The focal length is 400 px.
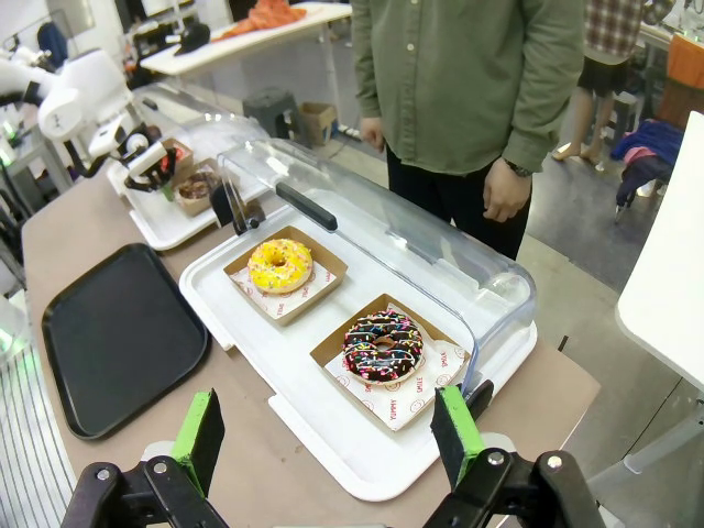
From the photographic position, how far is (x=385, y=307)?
1.680 ft

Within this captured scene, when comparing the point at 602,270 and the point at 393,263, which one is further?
the point at 602,270

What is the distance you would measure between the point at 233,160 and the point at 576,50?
55.4 cm

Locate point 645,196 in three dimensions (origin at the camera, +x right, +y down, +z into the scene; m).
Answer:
(1.766, -0.456, 1.923)

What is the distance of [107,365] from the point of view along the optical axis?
0.516m

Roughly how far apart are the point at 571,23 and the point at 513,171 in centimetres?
28.3

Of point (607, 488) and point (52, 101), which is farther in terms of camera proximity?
point (607, 488)

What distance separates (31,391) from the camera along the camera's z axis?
628 mm

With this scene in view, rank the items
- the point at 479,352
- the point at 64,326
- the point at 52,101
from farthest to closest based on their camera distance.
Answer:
1. the point at 64,326
2. the point at 52,101
3. the point at 479,352

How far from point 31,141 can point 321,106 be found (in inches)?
76.37

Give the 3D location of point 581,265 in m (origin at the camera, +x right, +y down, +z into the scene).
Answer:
(1.067, -0.029, 1.653)

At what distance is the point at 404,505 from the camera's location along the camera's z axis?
1.190 feet

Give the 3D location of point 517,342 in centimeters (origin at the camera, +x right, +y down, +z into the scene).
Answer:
(19.8, 8.5, 44.7)

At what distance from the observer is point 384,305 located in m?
0.510

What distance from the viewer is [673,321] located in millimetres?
454

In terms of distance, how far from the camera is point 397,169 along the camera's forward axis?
3.108ft

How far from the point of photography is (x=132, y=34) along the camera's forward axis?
300.1cm

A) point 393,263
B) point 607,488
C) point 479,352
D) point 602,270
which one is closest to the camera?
point 479,352

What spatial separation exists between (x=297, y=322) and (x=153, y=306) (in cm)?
25.2

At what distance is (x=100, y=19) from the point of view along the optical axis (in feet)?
10.179

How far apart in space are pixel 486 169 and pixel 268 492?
0.690m

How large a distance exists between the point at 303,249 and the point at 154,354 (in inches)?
10.69
